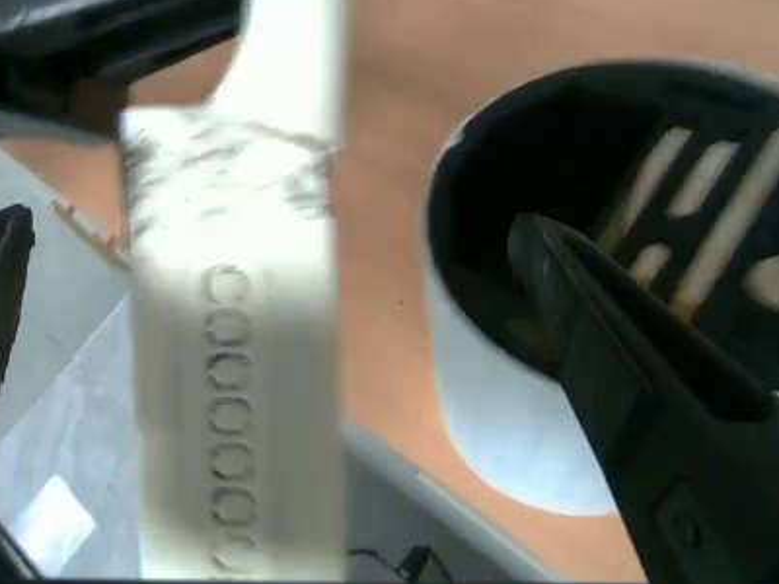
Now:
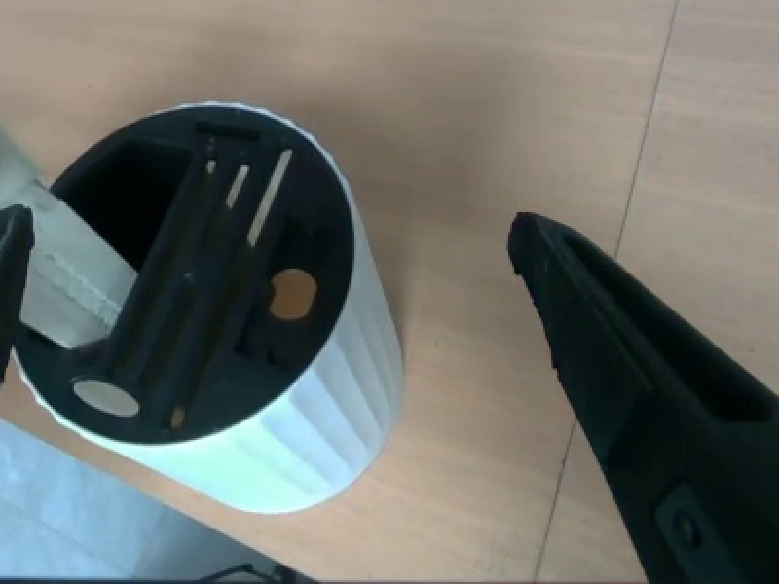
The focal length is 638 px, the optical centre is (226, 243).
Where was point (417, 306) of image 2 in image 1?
hidden
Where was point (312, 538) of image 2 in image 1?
[589, 549]
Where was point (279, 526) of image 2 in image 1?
[550, 526]
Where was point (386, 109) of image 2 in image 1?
hidden
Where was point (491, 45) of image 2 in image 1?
out of view
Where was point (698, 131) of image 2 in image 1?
out of view
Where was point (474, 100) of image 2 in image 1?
out of view
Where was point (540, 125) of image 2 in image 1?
out of view
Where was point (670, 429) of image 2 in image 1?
on the gripper
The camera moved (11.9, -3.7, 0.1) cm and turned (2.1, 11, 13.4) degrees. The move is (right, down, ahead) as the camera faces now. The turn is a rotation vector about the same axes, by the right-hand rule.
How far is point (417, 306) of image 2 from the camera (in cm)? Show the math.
Match in image 1: hidden, so can't triangulate
Estimated depth ≈ 43.0 cm
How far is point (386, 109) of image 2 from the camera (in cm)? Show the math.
Match in image 1: hidden, so can't triangulate
Estimated depth ≈ 51.0 cm
